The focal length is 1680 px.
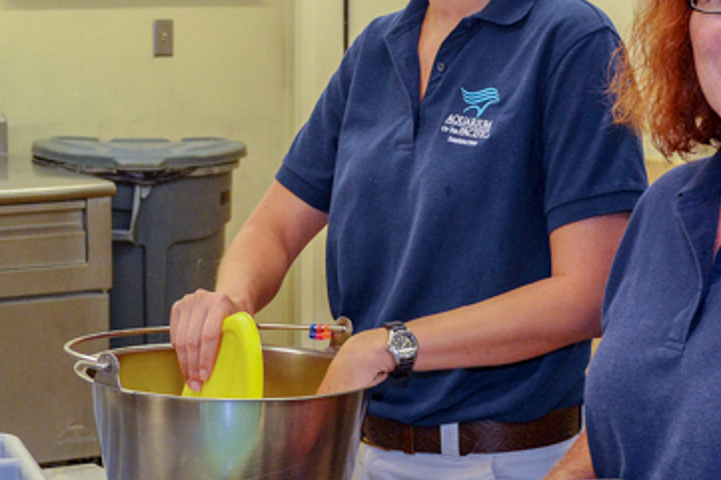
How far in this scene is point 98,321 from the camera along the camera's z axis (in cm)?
443

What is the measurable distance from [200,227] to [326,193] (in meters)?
2.52

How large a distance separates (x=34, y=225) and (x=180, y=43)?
1.13 meters

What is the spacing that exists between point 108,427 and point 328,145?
76 centimetres

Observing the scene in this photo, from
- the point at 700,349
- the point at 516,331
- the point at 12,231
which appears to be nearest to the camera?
the point at 700,349

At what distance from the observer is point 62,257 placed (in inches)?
171

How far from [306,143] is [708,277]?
794 millimetres

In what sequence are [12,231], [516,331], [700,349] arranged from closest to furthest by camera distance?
[700,349]
[516,331]
[12,231]

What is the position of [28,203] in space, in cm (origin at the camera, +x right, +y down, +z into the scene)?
(-85, -9, 429)

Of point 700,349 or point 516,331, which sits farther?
point 516,331

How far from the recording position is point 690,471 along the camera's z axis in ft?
4.62

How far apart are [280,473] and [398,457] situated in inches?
20.5

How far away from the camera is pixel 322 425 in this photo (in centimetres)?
145

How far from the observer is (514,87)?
1862 mm

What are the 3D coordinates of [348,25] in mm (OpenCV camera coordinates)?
(-38, -687, 5386)

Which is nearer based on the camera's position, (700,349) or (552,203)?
(700,349)

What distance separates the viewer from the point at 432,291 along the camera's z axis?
74.6 inches

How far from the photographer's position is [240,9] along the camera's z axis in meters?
5.33

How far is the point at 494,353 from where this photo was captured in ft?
5.75

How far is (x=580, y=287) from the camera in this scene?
5.80ft

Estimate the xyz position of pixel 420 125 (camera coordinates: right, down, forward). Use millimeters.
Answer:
(69, -133, 1942)

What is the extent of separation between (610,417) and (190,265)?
10.5 ft

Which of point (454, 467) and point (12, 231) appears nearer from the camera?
point (454, 467)
